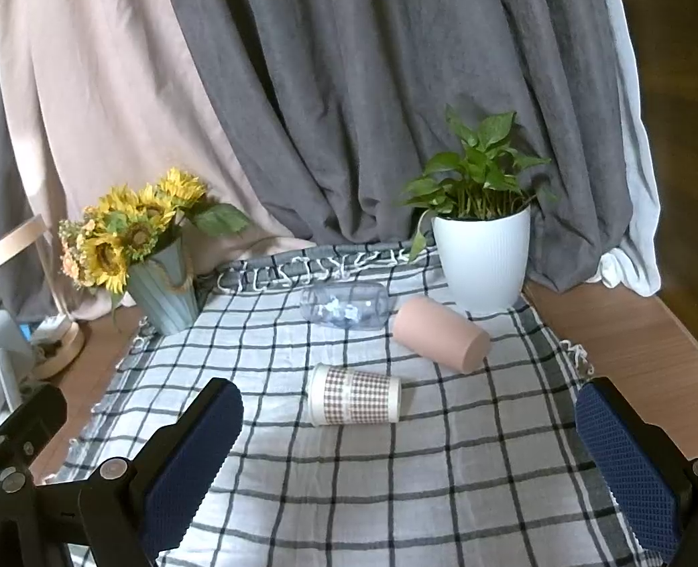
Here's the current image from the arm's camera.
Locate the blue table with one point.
no blue table in this image
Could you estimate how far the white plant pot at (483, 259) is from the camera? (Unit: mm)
roughly 516 mm
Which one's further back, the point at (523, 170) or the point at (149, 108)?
the point at (149, 108)
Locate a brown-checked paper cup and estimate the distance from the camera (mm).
(353, 395), 421 mm
